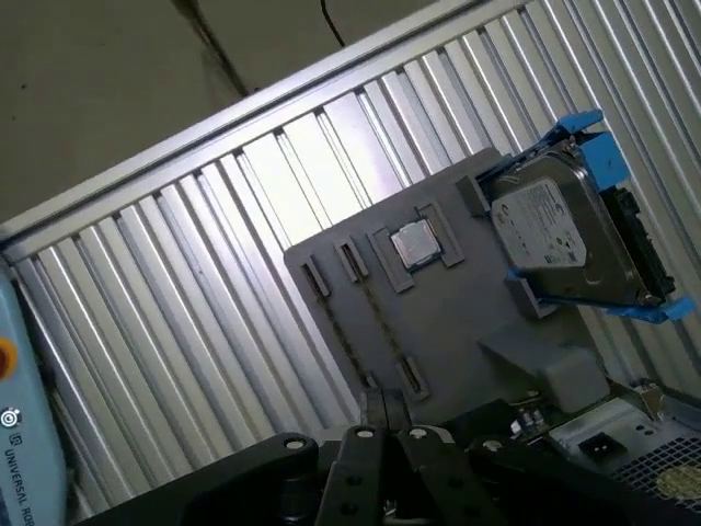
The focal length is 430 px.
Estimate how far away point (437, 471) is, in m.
0.092
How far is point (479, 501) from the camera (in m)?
0.081
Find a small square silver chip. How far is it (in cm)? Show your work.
Pixel: (414, 241)
Endpoints: (406, 224), (424, 261)
Size in the image = √((424 - 406)² + (261 - 224)²) = 41 px
Actual size ≈ 3.3 cm
Distance = focal length × actual size / size in the image = 430 × 3.3 / 41 = 34.6 cm
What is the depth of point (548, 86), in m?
0.375
